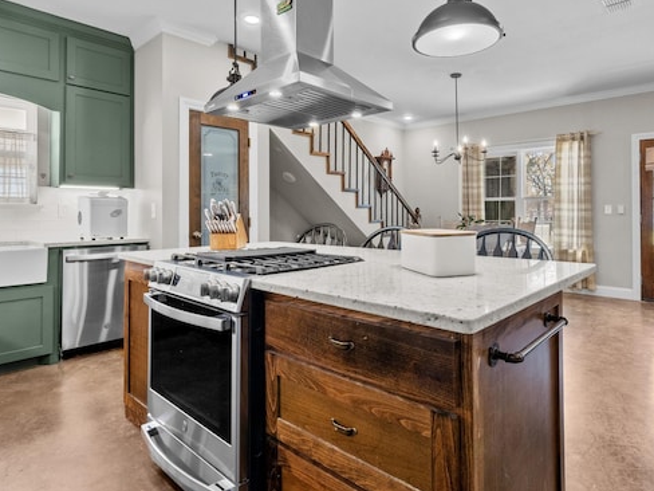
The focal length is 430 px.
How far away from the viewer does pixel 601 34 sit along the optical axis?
3951mm

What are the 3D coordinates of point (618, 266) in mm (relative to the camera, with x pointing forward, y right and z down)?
(5650, 4042, 286)

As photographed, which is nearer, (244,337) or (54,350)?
(244,337)

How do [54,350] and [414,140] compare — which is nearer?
[54,350]

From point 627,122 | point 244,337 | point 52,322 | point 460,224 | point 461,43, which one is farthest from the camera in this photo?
point 460,224

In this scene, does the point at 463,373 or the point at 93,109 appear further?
the point at 93,109

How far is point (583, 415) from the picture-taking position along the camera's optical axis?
2.39 meters

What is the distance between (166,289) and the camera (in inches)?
72.6

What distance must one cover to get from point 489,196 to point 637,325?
332 cm

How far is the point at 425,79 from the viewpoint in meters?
5.39

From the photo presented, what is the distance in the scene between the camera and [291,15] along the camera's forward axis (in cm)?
206

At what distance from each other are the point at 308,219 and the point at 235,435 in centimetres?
512

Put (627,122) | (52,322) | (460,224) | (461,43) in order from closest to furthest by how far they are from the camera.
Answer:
(461,43), (52,322), (627,122), (460,224)

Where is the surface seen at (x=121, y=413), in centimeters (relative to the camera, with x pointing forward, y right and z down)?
(262, -121, 100)

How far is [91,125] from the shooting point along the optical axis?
156 inches

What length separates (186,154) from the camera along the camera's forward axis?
4.00 metres

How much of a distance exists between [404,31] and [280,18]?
7.53ft

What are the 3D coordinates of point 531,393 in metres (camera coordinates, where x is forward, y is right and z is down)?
(1.23, 0.61, 0.44)

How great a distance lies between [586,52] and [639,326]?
2936 mm

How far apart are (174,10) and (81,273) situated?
2285 millimetres

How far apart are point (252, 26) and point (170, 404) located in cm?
334

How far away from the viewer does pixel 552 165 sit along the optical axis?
21.0 ft

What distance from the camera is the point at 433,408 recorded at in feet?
3.18
